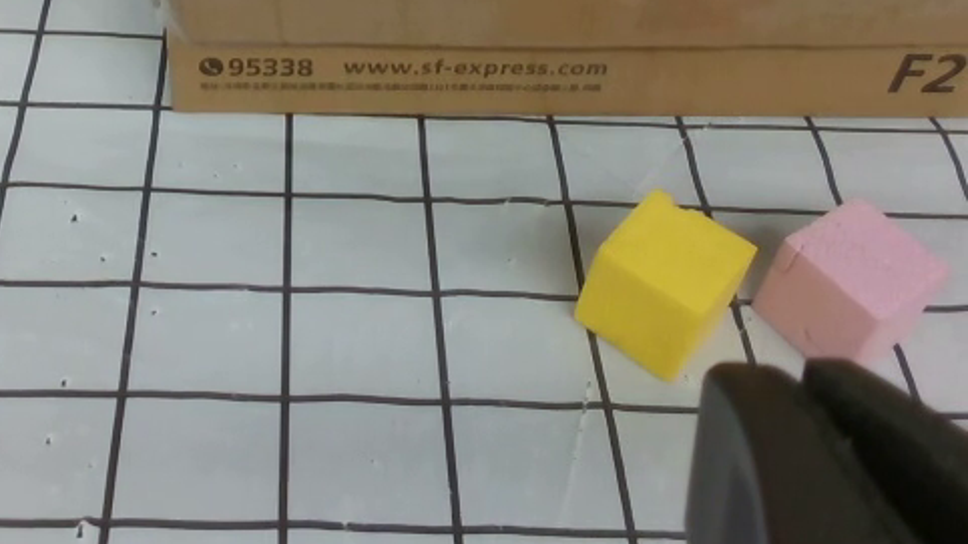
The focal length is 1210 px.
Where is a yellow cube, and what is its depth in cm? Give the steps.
Position in the image: (667, 274)
Endpoints: (618, 346), (703, 218)
Span in pixels = √((703 - 618)² + (346 - 218)²) = 154 px
Actual span ≈ 4.9 cm
Depth = focal length · actual span / span in pixels = 1210 · 4.9 / 154 = 38.5 cm
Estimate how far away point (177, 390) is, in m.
0.372
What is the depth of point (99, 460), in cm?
35.5
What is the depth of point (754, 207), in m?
0.438
